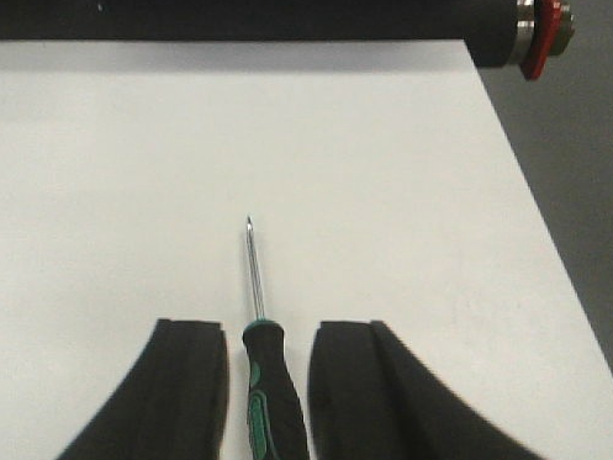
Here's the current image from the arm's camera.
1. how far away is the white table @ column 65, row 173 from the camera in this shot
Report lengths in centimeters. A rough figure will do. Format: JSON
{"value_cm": 50}
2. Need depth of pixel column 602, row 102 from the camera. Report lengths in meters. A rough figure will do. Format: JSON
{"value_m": 1.88}
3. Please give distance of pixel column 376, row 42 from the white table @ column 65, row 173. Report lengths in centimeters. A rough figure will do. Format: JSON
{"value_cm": 35}
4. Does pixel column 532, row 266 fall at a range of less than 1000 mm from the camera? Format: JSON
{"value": true}
